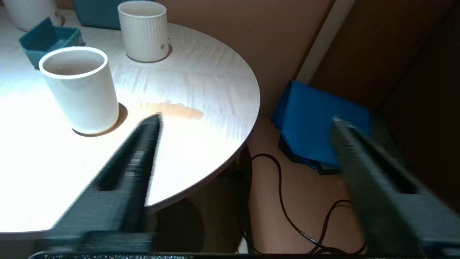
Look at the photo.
How long is the smooth cup in actual size?
0.115 m
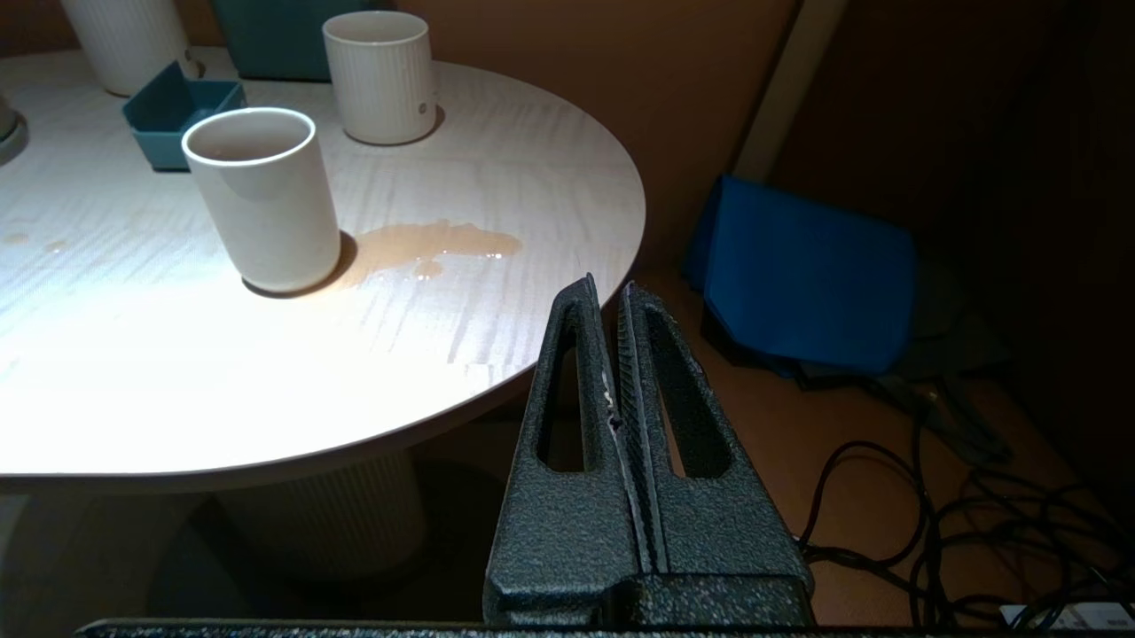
How long is the smooth white cup at (261,198) in actual size?
0.116 m
